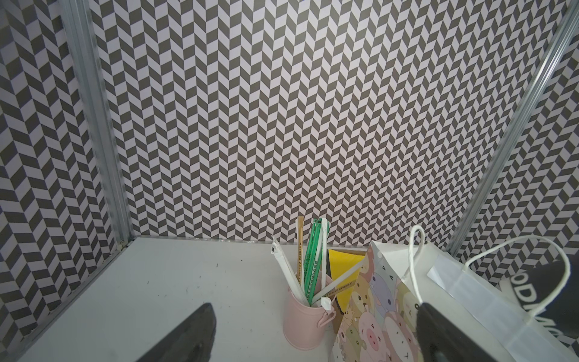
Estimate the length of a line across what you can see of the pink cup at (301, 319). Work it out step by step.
Real size ≈ 8.8 cm
Opposite edges: (284, 317), (326, 324)
Size in the image = √((326 - 284)² + (324 - 317)²) = 43 px
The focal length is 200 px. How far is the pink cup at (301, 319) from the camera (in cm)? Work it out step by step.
Distance = focal length · real size / size in the image = 200 · 8.8 / 43 = 40.9 cm
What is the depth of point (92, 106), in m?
0.455
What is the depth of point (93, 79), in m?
0.442
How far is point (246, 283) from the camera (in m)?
0.516
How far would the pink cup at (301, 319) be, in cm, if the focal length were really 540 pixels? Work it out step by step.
Distance = focal length · real size / size in the image = 540 · 8.8 / 43 = 110.5 cm
